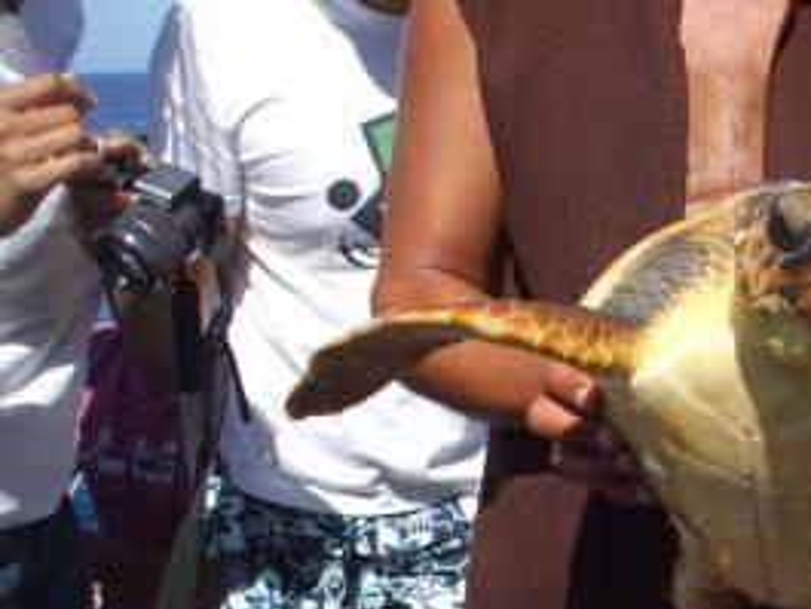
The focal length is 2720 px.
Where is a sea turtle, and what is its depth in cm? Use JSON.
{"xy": [803, 420], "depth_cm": 170.3}
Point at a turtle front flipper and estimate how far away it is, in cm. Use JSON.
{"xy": [451, 328], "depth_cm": 172.9}
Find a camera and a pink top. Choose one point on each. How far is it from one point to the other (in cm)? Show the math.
Camera: pixel (157, 231), depth ≈ 215.5 cm
Pink top: pixel (139, 518), depth ≈ 258.7 cm
Gap across the image ≈ 25.0 cm
Depth gap = 258.7 - 215.5 = 43.2 cm
Straight-line distance = √(gap across the image² + depth gap²) = √(25.0² + 43.2²) = 49.9 cm
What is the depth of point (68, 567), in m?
2.292
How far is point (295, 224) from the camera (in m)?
2.373
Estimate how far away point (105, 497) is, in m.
2.608
